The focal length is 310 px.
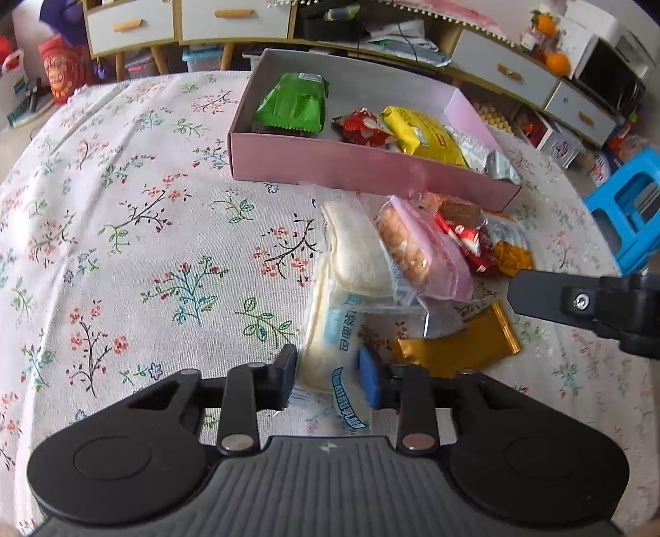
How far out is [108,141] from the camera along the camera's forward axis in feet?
0.730

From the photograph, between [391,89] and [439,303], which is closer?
[439,303]

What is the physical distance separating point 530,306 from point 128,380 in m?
0.196

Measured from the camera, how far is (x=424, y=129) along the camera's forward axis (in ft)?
0.768

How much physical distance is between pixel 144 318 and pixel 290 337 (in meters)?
0.088

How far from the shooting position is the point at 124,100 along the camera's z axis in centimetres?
26.3

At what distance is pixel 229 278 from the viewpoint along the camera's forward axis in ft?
0.580

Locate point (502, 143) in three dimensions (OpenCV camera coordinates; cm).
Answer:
(24.2, -18.9, 34.4)

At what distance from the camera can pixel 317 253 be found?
19.7cm

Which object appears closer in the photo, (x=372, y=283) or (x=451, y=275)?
(x=372, y=283)

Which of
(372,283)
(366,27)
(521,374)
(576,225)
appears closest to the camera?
(372,283)

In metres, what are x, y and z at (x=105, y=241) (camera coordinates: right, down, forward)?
(-0.157, -0.028, 0.175)

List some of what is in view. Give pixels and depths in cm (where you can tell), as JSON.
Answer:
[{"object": "pink box", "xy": [330, 165], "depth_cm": 21.0}, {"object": "clear-wrapped white bread packet", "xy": [330, 359]}]

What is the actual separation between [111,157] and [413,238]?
10.39 inches

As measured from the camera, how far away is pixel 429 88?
1.034ft

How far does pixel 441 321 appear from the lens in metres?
0.165

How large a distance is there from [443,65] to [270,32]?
1.828ft

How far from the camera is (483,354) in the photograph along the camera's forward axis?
0.174 m
